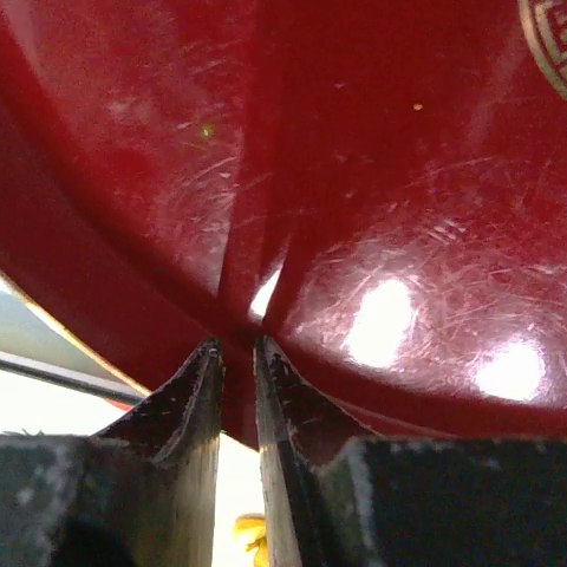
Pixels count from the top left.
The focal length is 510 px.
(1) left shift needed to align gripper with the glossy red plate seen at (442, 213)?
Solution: No.
